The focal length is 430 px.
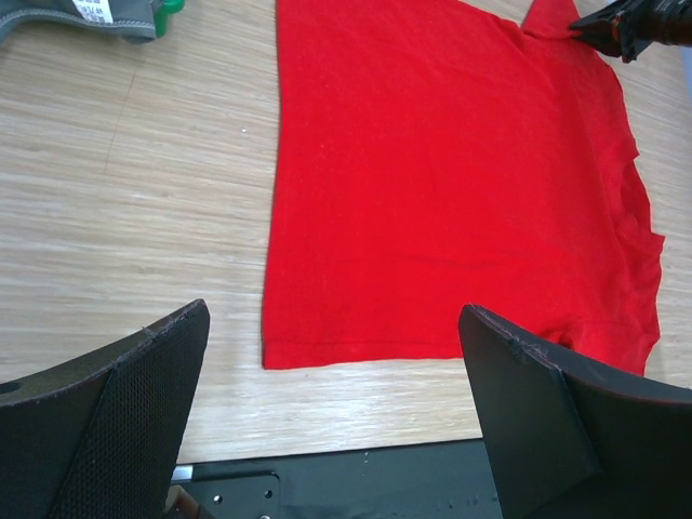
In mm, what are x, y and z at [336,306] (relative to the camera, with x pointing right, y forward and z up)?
(-10, 412, -43)

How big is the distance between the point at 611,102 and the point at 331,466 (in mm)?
676

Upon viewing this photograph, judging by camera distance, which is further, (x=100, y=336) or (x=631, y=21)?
(x=631, y=21)

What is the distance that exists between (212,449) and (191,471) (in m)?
0.022

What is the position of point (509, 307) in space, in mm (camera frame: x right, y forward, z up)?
(193, 503, -54)

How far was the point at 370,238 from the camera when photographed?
44.3 cm

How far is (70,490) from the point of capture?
0.073 metres

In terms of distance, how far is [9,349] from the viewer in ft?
0.991

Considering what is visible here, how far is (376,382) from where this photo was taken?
41.5cm

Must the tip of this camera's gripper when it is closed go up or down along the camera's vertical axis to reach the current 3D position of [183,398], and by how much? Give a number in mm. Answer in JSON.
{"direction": "down", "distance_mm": 23}

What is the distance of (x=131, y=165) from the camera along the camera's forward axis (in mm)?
362

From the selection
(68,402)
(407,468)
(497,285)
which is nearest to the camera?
(68,402)

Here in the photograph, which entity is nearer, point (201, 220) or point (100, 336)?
point (100, 336)

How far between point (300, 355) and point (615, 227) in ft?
1.675

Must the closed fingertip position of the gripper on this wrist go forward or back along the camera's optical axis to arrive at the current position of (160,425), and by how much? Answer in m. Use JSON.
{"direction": "back", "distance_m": 0.040}

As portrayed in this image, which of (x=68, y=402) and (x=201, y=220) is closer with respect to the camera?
(x=68, y=402)

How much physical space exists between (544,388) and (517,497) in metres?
0.034

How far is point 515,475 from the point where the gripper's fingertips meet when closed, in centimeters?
7.2

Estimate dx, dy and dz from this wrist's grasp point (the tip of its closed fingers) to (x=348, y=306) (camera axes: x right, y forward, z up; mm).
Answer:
(5, 268, -26)

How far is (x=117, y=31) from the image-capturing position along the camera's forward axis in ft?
1.082

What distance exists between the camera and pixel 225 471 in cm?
34.4

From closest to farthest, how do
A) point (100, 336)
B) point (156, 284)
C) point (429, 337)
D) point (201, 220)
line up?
point (100, 336), point (156, 284), point (201, 220), point (429, 337)

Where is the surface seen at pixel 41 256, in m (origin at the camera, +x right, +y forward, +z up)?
(-0.234, 0.322, 0.004)

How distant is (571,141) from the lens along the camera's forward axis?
61.2 cm

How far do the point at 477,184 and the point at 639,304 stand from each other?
12.20 inches

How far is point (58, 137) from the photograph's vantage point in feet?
1.125

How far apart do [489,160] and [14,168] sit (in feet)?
1.607
